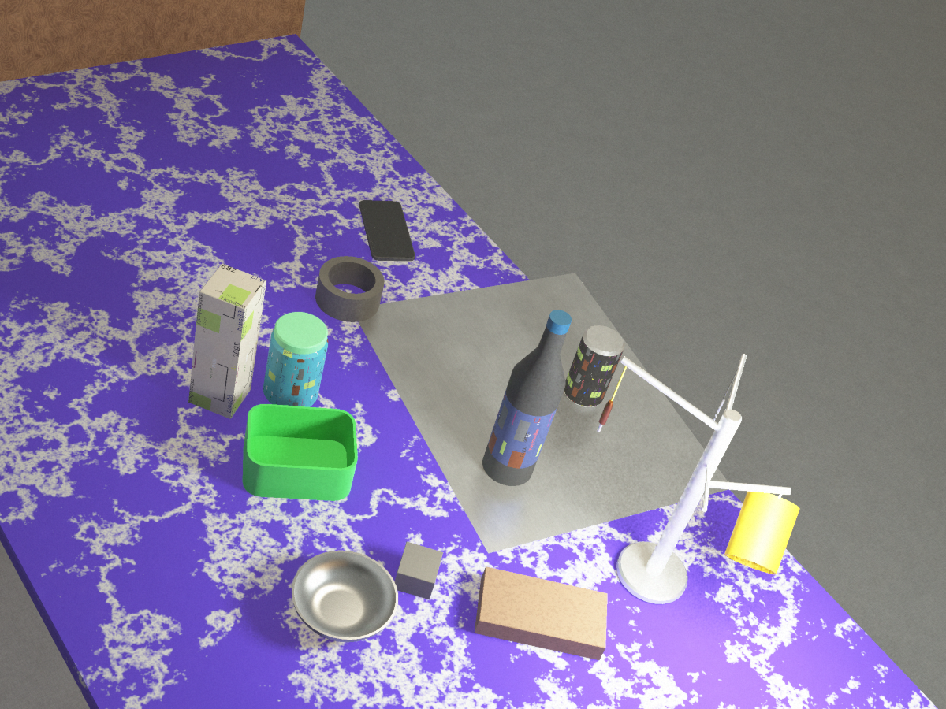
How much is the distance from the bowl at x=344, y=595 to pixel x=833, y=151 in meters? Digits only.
3.27
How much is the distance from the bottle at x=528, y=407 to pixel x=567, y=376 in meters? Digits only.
0.27
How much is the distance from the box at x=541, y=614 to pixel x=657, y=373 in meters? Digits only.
1.80
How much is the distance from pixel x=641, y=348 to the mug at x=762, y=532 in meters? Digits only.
1.86
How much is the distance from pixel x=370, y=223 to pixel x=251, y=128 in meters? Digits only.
0.33
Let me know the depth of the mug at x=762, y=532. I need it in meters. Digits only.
1.66
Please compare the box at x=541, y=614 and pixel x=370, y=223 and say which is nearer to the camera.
box at x=541, y=614
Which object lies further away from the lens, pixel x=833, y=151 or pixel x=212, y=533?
pixel x=833, y=151
